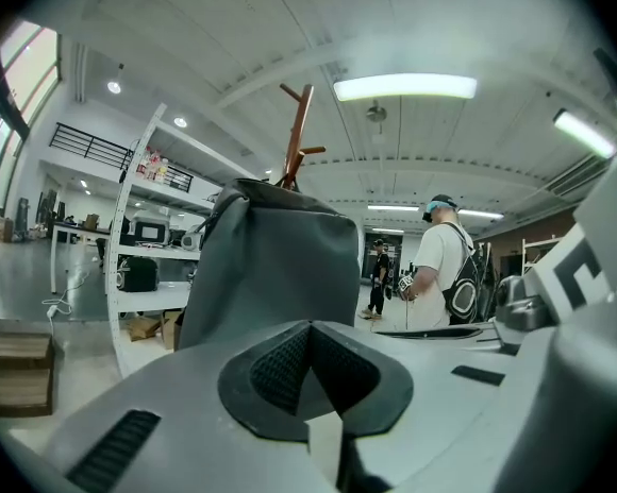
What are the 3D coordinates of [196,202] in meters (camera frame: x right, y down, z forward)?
(-0.843, -0.333, 1.035)

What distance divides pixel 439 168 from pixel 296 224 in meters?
2.98

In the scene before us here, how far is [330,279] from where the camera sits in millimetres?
235

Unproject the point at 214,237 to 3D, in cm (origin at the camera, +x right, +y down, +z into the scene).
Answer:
(-12.5, -1.2, 19.4)

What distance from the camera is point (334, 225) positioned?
0.26 m

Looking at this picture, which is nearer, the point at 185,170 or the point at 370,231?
the point at 185,170

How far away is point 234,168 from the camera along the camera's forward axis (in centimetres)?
131.7

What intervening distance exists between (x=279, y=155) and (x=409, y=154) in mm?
2128

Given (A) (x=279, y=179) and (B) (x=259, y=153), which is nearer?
(B) (x=259, y=153)

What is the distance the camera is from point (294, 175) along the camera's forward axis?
36.4cm

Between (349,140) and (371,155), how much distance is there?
501 mm

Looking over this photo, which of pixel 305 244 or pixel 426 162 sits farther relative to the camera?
pixel 426 162

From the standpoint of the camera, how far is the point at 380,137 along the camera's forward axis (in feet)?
5.14

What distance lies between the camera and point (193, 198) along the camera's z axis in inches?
39.39

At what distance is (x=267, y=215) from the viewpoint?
0.25 metres

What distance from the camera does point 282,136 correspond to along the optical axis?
7.171ft

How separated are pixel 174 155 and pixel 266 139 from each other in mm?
1540
